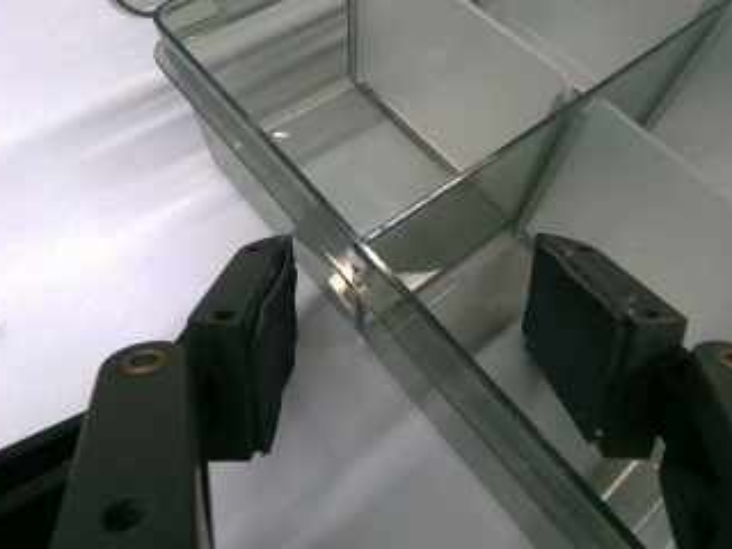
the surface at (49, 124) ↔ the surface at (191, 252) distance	60mm.
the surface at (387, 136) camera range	134mm.
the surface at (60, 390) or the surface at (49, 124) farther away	The surface at (49, 124).
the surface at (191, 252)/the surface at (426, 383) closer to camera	The surface at (426, 383).
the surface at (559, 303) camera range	78mm.
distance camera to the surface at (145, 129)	135mm.
